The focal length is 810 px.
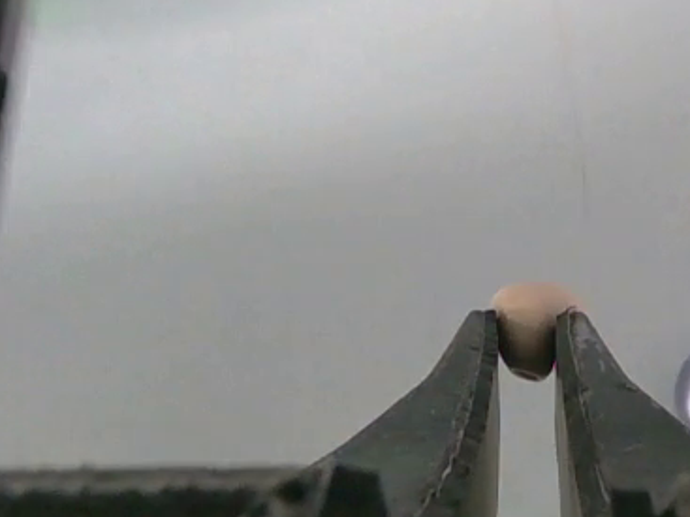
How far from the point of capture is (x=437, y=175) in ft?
1.330

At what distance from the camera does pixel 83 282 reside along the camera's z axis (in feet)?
1.447

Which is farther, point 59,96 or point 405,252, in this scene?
point 59,96

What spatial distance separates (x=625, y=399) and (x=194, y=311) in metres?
0.342

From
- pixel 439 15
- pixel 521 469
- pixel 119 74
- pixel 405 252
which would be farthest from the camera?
pixel 119 74

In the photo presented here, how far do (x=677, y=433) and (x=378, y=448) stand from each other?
3.3 cm

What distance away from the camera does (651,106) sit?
0.384 meters

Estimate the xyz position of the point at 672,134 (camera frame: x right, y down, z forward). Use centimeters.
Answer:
(16.1, -6.2, 37.7)

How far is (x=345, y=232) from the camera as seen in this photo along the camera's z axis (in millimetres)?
410

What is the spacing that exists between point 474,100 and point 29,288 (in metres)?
0.242

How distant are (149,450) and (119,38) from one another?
0.734 feet

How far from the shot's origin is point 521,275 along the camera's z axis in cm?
37.9

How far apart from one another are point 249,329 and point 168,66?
0.156 m

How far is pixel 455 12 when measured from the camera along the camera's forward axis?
42.8cm

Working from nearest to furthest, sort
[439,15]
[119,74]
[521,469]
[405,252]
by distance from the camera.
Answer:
1. [521,469]
2. [405,252]
3. [439,15]
4. [119,74]

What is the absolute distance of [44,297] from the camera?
445 mm

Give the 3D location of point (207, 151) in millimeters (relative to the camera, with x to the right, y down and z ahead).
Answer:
(-67, -56, 444)

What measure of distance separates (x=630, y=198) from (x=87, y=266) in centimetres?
27.3

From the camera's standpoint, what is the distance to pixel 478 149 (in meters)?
0.403

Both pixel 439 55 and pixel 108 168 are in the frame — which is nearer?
pixel 439 55

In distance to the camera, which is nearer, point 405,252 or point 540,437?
point 540,437

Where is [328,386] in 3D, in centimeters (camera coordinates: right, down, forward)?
(-0.6, 6.0, 39.1)

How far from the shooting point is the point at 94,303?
0.436 m
